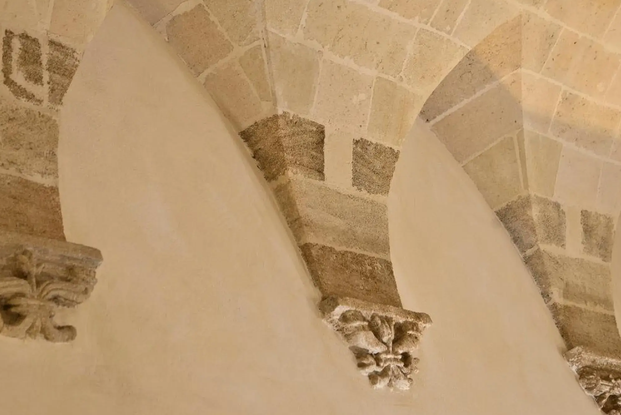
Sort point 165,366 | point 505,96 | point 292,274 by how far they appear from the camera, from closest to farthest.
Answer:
point 165,366 < point 292,274 < point 505,96

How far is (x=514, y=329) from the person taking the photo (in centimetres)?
407

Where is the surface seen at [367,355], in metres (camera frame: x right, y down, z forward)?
(0.18, 0.47, 3.36)

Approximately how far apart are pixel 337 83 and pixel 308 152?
1.01 feet

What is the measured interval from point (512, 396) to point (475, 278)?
19.9 inches

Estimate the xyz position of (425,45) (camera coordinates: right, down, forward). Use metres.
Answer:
(0.43, -0.61, 3.95)

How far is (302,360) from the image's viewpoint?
3.22 metres

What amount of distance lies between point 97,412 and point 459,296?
5.59 ft

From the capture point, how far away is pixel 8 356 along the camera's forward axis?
2.59 m

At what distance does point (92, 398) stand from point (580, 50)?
2.63 metres

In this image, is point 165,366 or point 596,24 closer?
point 165,366

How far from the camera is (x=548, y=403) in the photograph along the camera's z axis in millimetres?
3943

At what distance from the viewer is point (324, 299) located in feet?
11.0

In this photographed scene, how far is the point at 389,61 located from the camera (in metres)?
3.88

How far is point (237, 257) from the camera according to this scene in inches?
130

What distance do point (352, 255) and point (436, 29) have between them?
3.23 ft

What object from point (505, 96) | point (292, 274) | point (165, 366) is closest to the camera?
point (165, 366)

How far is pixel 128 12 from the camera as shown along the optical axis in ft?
11.8

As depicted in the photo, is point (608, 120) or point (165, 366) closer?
point (165, 366)

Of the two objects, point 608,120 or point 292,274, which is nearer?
point 292,274

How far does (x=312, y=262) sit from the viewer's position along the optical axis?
3.44 m

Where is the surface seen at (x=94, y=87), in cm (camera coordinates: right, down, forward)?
(-67, -37, 328)

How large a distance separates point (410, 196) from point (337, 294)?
0.83 m
